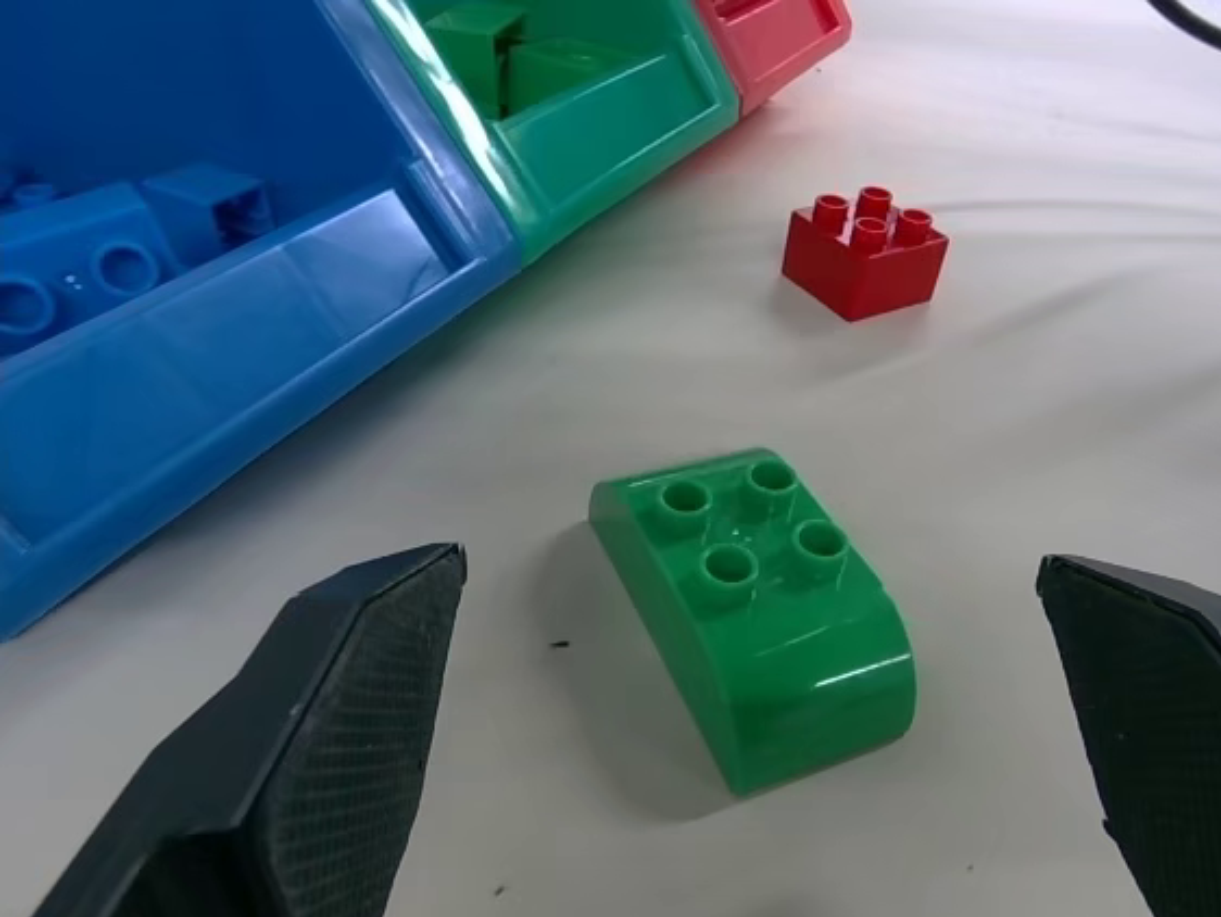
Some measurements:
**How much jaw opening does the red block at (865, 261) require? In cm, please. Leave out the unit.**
4.2

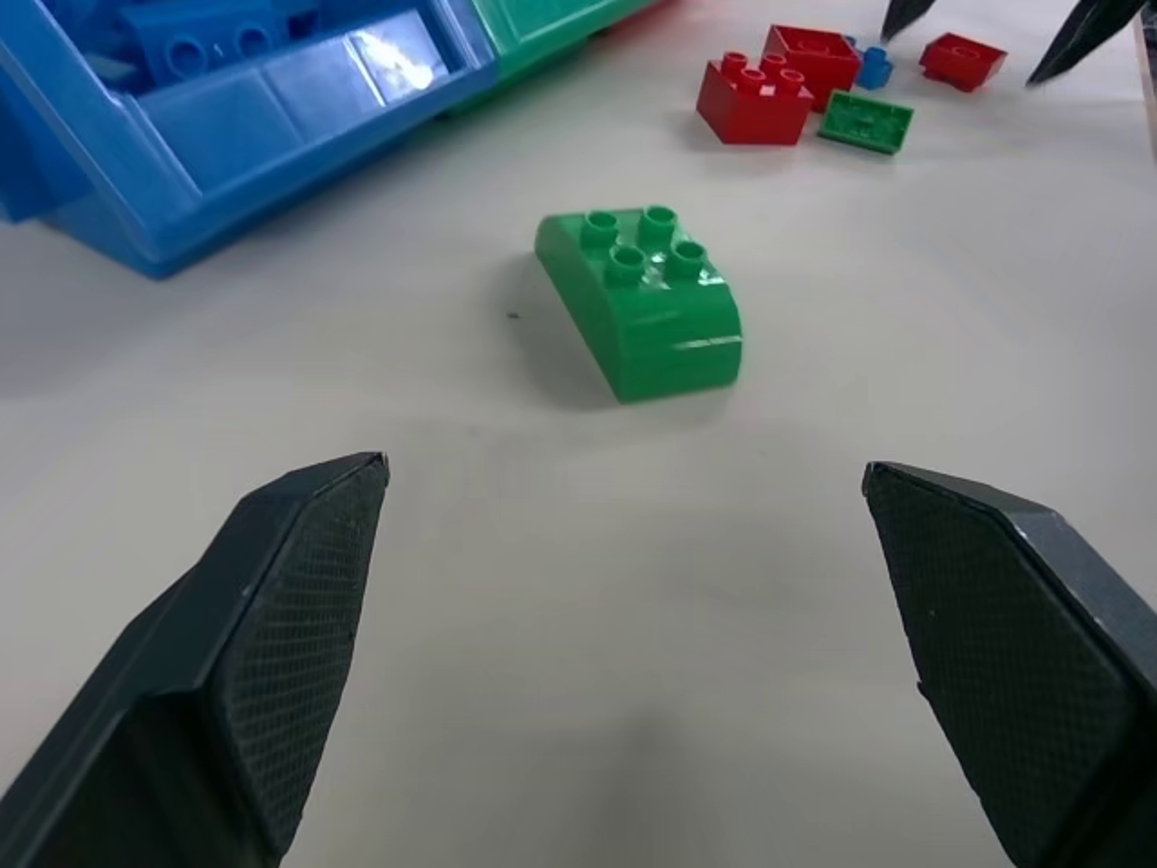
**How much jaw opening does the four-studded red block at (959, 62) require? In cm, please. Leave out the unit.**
2.0

